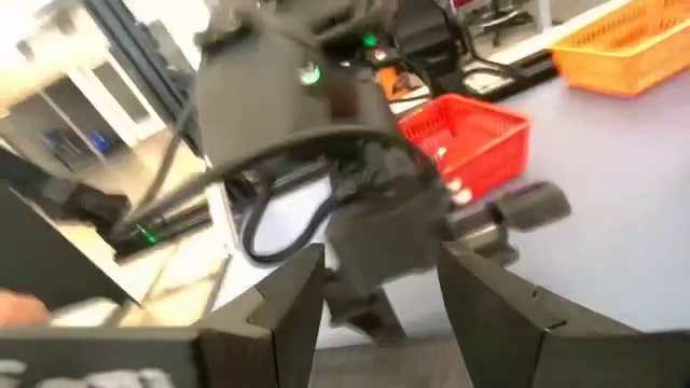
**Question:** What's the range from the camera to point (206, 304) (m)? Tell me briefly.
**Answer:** Maybe 0.406 meters.

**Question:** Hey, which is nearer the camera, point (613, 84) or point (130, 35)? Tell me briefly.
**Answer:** Closer: point (613, 84)

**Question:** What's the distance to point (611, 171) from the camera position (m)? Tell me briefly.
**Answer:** The depth is 0.294 meters.

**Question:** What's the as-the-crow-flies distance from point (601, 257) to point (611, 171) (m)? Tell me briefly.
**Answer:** It comes to 0.096 meters.

